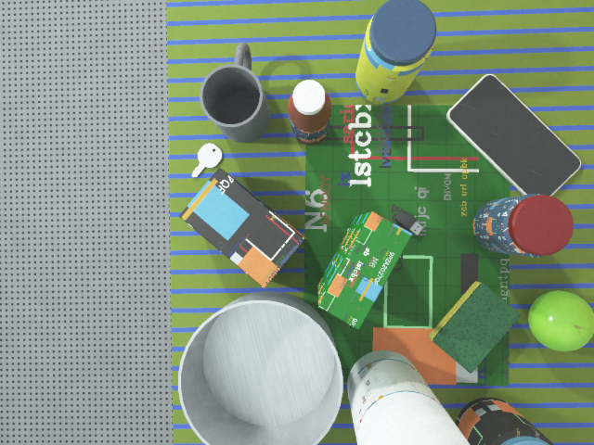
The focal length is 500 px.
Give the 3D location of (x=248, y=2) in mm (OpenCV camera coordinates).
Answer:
(-60, -270, 618)

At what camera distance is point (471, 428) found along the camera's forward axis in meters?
0.55

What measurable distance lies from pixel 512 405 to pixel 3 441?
1272 mm

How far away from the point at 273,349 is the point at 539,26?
1.652 ft

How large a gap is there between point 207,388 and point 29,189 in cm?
95.0

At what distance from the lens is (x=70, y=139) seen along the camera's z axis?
4.248 feet

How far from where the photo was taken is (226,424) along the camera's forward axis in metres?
0.58

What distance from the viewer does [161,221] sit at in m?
1.28

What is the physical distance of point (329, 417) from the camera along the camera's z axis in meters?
0.52

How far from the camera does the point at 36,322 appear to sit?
50.87 inches

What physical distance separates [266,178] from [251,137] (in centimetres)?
5.3

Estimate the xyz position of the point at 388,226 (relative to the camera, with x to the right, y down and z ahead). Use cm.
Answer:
(7.8, 0.4, 43.2)

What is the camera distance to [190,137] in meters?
0.62

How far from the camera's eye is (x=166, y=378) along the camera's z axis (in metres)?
1.28

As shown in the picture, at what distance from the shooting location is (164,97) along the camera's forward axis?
4.221 feet

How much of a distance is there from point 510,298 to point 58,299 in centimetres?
111.1

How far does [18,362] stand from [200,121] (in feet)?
3.36

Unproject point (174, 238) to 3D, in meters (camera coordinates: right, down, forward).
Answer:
(-0.150, 0.020, 0.618)

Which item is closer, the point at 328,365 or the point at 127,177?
the point at 328,365
